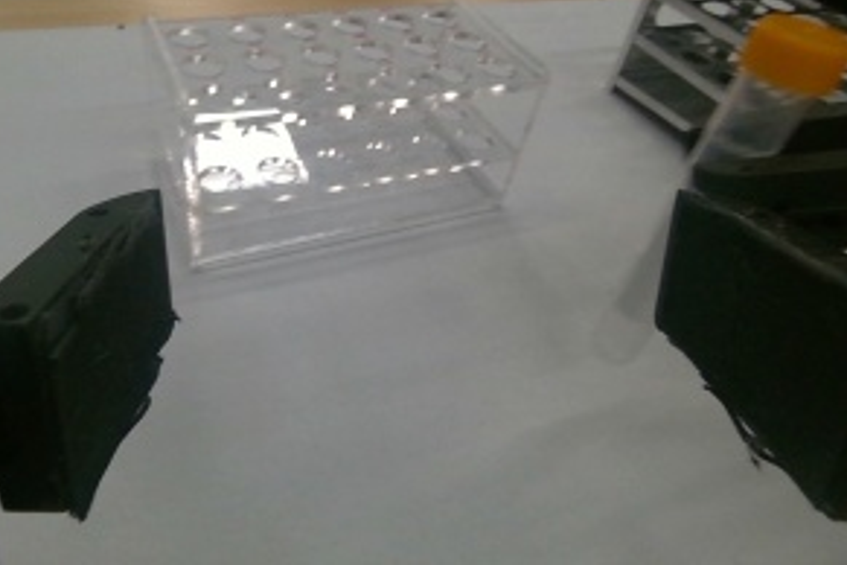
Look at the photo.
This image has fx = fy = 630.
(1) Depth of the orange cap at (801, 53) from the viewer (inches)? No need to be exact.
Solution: 5 inches
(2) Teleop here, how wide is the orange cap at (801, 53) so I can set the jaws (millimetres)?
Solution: 21 millimetres
